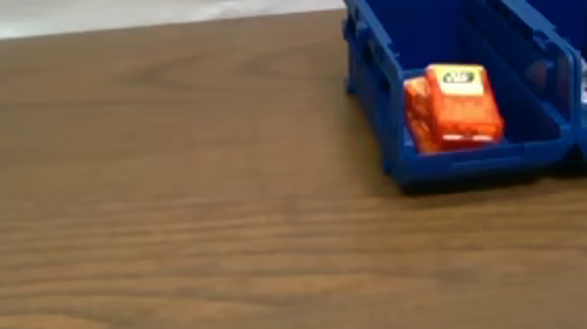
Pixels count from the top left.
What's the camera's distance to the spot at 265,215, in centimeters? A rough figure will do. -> ~39 cm
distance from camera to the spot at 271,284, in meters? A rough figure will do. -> ~0.35 m
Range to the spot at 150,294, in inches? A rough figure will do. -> ~14 in
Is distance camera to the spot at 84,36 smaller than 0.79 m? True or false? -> True
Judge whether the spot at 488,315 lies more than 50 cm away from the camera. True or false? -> False
